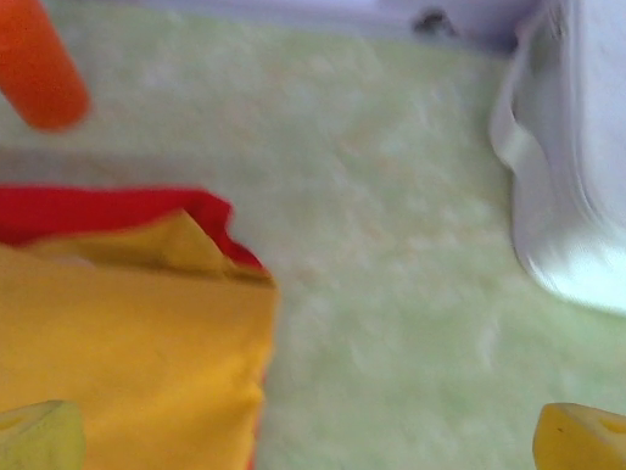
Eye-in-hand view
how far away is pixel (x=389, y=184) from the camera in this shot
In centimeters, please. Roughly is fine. 36 cm
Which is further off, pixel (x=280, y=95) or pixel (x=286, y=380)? pixel (x=280, y=95)
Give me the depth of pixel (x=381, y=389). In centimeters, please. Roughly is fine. 30 cm
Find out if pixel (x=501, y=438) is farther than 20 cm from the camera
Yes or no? yes
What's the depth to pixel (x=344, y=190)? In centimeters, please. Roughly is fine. 36 cm
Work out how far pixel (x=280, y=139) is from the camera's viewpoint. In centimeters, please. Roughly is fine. 37 cm
